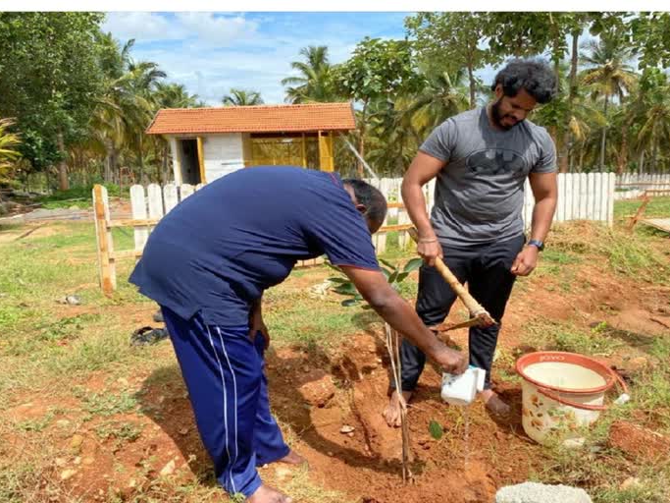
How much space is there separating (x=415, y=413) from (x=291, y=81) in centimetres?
2838

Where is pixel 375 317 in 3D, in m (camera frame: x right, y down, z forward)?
(0.33, 0.55, 4.07)

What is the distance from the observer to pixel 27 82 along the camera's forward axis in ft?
51.4

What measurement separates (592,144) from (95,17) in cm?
3257

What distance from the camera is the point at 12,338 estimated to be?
12.1 feet

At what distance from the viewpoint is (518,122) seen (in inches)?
94.6

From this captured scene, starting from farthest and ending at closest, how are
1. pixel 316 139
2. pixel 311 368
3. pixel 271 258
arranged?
pixel 316 139 → pixel 311 368 → pixel 271 258

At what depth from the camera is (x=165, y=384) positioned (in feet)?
9.41

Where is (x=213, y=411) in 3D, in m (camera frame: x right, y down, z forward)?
(-0.48, 0.63, 1.93)

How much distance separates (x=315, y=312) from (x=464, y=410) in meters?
2.04

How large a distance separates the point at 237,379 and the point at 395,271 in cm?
93

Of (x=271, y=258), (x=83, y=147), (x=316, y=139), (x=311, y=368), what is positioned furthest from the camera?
(x=83, y=147)

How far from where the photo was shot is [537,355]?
2.68 m

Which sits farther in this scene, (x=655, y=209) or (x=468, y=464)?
(x=655, y=209)

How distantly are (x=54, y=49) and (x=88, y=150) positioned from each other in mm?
22821

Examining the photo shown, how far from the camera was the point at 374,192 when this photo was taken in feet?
6.28

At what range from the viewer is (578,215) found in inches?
345

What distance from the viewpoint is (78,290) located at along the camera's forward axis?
5.52 m

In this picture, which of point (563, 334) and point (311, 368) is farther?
point (563, 334)

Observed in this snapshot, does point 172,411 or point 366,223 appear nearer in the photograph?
point 366,223

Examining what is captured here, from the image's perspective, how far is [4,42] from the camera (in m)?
14.0

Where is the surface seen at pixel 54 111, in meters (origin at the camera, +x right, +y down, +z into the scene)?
(-9.60, -4.78, 16.66)

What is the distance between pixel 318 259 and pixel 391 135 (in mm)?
25072
